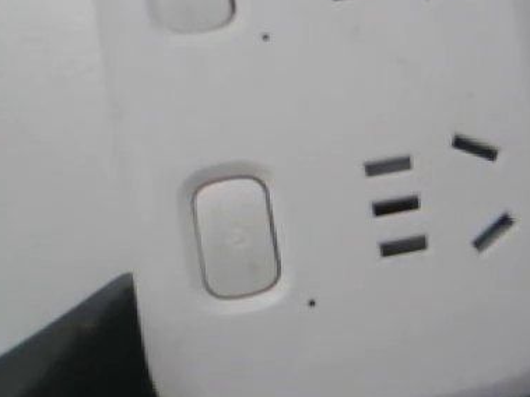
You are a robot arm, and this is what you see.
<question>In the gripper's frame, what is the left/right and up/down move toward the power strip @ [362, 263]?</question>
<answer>0.2 centimeters to the left / 2.4 centimeters up</answer>
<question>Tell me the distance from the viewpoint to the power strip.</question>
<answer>about 10.1 centimeters</answer>
